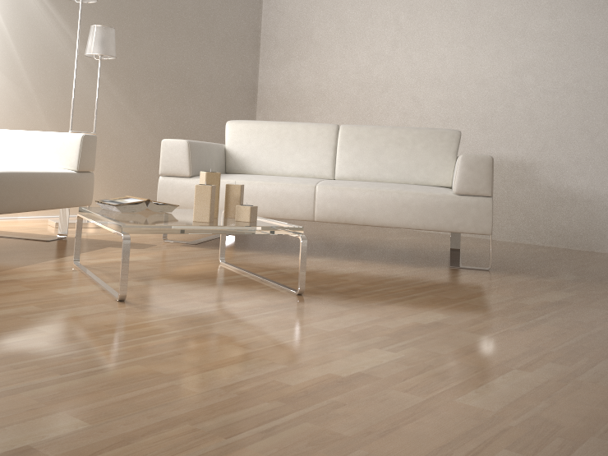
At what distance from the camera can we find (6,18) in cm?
459

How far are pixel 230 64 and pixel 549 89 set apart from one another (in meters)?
2.77

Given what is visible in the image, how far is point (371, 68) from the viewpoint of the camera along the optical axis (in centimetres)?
600

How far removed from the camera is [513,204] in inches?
211

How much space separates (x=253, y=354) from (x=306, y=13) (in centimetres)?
500

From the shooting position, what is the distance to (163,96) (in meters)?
5.80

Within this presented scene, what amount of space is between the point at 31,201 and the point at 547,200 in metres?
3.52

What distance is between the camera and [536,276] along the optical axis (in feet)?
12.1

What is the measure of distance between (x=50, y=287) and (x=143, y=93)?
3.29 meters

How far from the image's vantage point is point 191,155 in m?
3.92

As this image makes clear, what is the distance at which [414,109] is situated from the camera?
579cm

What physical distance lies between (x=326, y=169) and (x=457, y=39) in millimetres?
1933

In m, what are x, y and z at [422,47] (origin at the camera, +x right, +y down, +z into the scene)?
(0.97, -1.45, 5.71)

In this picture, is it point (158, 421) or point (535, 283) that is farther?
point (535, 283)

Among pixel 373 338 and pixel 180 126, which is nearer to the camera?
pixel 373 338

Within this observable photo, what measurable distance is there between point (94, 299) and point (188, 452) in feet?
4.18

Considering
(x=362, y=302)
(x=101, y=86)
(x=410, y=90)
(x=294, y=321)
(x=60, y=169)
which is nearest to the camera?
(x=294, y=321)

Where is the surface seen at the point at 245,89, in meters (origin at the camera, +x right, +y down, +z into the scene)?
(-0.55, -1.27, 6.61)

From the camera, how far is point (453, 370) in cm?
191

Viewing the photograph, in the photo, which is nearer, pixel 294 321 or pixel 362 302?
pixel 294 321

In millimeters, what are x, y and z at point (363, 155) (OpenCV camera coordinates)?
(358, -432, 4339)

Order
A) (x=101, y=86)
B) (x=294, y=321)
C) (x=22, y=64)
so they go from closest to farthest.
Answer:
1. (x=294, y=321)
2. (x=22, y=64)
3. (x=101, y=86)

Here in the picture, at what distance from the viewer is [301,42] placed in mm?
6424
